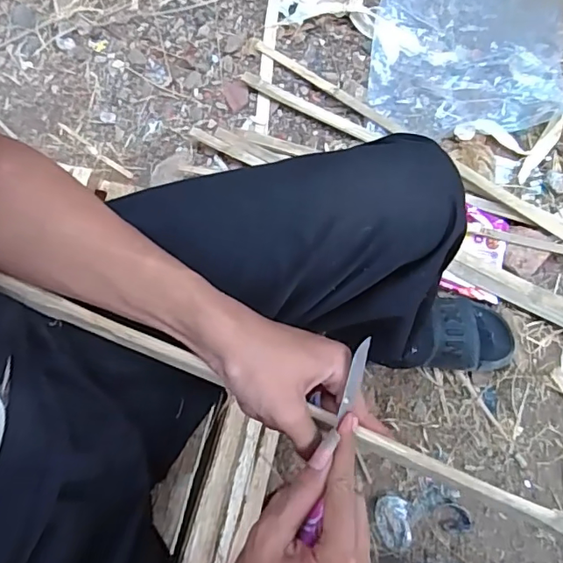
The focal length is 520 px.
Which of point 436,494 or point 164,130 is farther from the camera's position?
point 164,130

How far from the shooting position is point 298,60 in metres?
0.981

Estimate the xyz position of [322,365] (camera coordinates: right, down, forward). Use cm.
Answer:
(3.0, 5.6, 36.5)

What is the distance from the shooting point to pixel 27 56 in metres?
1.072

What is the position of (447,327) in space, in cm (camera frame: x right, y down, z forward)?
(24.1, 6.6, 73.5)

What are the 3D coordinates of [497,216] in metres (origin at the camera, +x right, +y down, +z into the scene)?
(0.355, -0.105, 0.804)

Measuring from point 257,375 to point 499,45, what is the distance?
31.60 inches

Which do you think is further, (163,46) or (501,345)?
(163,46)

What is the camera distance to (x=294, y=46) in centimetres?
98.1

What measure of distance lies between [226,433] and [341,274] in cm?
23.9

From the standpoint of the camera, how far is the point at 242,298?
1.238ft

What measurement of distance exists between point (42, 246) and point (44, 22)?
947 mm

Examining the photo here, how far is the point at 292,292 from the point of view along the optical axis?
0.376 m

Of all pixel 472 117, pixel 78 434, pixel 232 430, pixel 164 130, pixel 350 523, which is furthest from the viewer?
pixel 164 130

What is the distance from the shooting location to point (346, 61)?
0.957 metres

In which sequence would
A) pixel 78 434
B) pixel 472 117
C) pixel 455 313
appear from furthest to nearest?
pixel 472 117
pixel 455 313
pixel 78 434

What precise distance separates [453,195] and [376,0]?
0.816 meters

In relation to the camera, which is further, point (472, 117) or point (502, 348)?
point (472, 117)

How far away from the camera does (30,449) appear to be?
36.2cm

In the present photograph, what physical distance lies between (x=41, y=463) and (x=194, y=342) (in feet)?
0.371

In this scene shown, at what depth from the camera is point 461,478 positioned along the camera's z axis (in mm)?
378

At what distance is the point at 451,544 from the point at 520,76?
0.764m

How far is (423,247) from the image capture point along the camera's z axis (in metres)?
0.367
